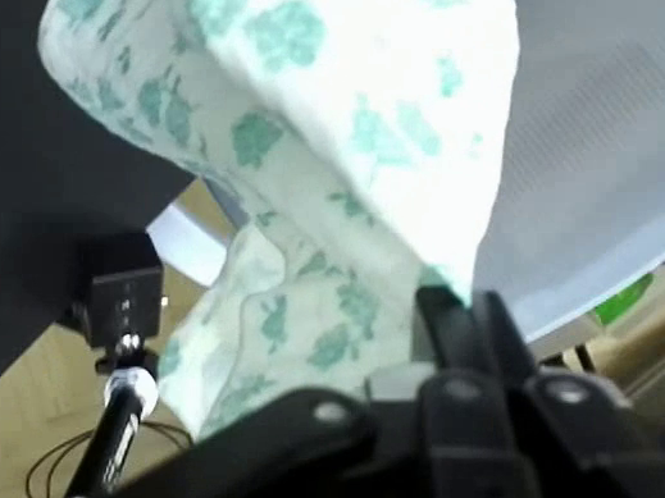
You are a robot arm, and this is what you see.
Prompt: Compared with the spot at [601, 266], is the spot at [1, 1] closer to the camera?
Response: Yes.

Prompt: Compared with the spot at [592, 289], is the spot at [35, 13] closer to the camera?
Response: Yes.

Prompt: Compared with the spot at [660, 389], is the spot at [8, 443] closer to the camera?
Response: Yes.

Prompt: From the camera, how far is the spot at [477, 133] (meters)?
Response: 0.17 m.

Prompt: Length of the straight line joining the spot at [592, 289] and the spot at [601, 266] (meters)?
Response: 0.02 m.

